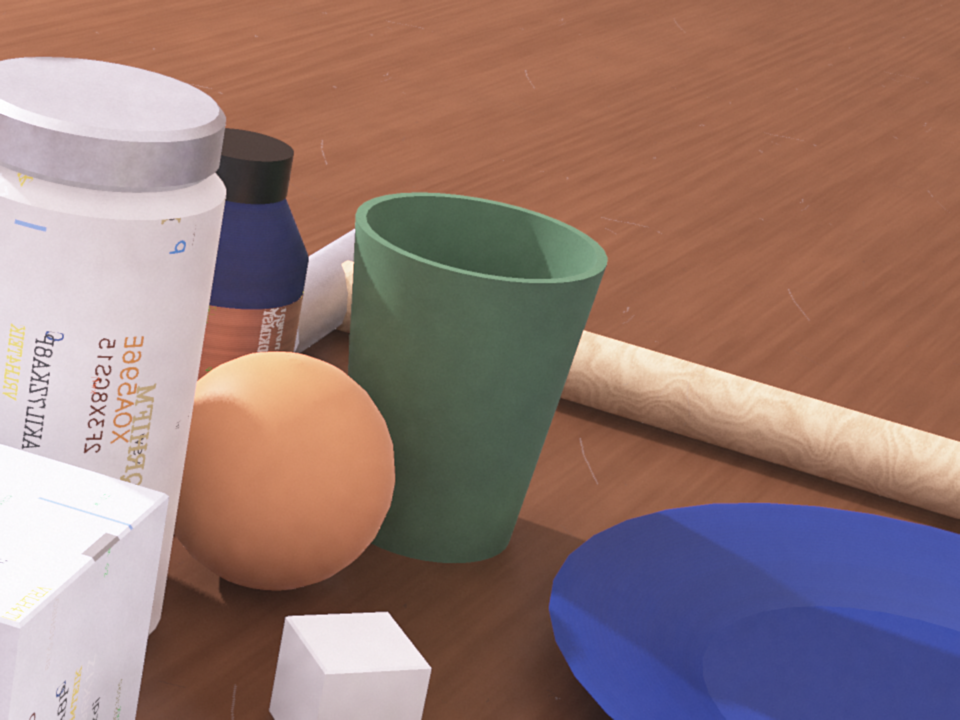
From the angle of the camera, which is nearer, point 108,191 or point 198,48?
point 108,191

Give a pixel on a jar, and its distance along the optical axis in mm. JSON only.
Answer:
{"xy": [106, 267], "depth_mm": 547}

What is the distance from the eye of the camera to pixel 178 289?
561 millimetres

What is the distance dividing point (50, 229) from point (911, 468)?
0.347 meters

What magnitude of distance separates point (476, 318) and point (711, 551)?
11.0cm

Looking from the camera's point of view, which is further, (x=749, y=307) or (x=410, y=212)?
(x=749, y=307)

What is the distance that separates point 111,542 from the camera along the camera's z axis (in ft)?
1.670

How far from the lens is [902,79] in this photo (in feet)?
4.685

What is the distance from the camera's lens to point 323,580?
665 millimetres

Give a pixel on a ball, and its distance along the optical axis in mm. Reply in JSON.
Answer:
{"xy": [282, 471], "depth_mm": 616}

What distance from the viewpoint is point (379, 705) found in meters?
0.569

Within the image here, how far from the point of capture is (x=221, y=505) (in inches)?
24.38

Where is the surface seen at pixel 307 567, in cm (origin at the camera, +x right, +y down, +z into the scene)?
(-4.6, 5.5, 63.0)

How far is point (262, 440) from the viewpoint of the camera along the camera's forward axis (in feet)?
2.025

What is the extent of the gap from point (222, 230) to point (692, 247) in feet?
1.276

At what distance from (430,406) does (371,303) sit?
0.033 m

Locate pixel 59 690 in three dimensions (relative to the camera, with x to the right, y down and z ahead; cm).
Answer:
(-8.9, 7.0, 50.1)

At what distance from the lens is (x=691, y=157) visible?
1167mm

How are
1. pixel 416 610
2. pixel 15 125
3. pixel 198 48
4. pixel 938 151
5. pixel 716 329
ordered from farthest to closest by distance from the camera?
pixel 938 151
pixel 198 48
pixel 716 329
pixel 416 610
pixel 15 125
